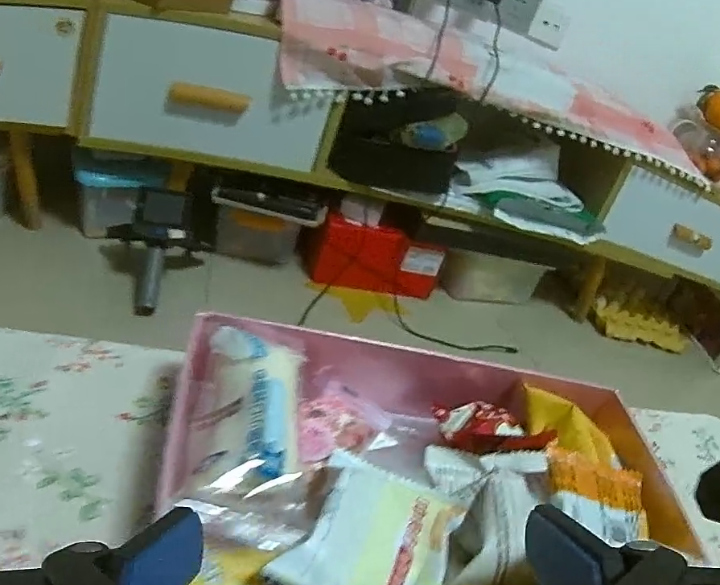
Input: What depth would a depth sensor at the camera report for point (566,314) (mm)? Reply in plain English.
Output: The camera sees point (566,314) at a depth of 1243 mm.
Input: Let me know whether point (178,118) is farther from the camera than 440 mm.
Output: Yes.
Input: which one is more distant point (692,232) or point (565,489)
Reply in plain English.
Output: Comparing how far point (692,232) and point (565,489) are from the camera, the farther is point (692,232).
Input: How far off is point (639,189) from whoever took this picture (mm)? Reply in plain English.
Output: Relative to the camera, point (639,189) sits at a depth of 1033 mm.
